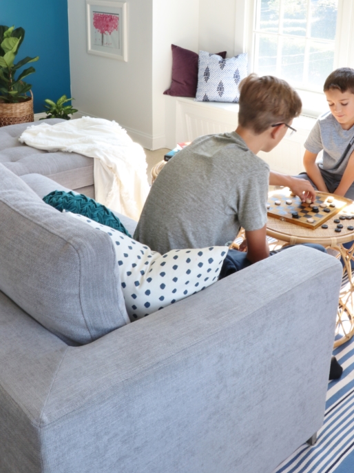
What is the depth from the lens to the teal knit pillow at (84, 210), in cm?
209.8
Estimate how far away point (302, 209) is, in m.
2.56
